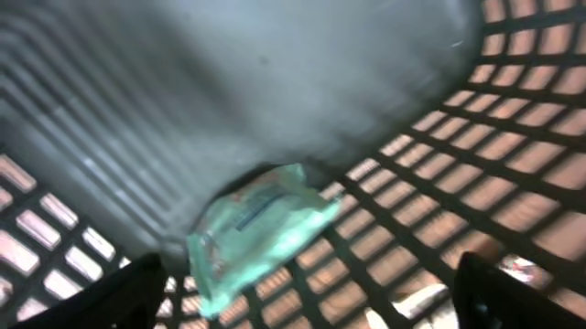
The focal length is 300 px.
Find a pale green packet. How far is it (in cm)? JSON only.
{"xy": [263, 220], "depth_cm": 21.7}
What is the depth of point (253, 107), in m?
0.241
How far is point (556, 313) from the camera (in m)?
0.060
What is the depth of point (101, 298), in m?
0.069
